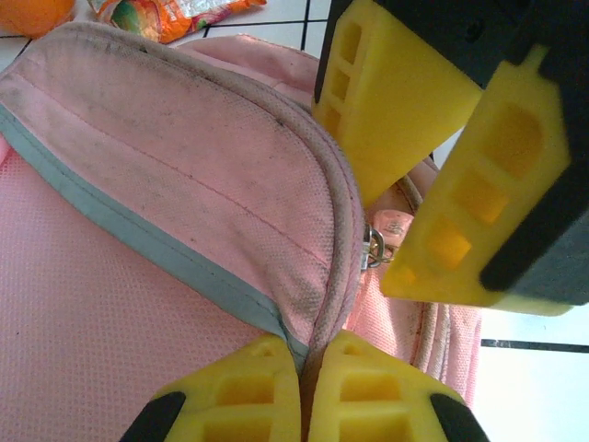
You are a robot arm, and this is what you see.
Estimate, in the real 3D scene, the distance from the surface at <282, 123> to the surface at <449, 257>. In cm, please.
5.4

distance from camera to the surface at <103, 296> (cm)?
12.6

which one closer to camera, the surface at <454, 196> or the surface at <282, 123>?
surface at <454, 196>

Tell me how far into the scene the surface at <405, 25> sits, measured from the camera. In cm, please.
9.1

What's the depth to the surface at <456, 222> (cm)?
7.2

